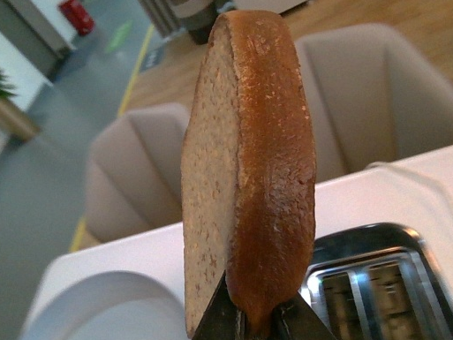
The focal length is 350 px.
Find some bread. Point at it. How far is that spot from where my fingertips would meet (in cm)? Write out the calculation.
Where the fingertips would meet: pixel (250, 271), depth: about 10.0 cm
Bread: pixel (247, 149), depth: about 8.0 cm
Ahead = object depth - fingertip depth = 8.0 - 10.0 = -2.0 cm
Right of the fingertips: about -0.2 cm
Down from the fingertips: about -3.2 cm
Total distance = sqrt(ahead^2 + right^2 + down^2) = sqrt((-2.0)^2 + (-0.2)^2 + (-3.2)^2) = 3.8 cm
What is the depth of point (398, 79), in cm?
74.1
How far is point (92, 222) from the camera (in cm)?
103.6
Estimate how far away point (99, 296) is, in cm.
34.7
